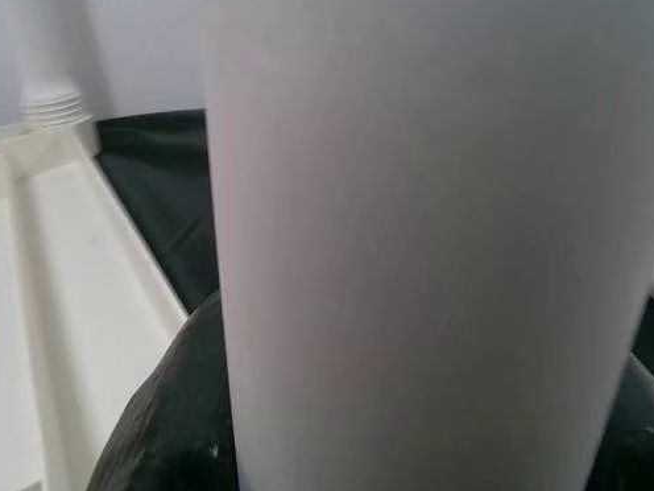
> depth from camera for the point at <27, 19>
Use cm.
approximately 43.6cm
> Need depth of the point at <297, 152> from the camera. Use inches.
approximately 2.0in
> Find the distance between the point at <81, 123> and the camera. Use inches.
approximately 18.0in
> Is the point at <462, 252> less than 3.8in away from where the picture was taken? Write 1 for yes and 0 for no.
1
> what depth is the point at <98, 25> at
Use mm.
approximately 443mm
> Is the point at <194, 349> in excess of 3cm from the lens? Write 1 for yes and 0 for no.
1
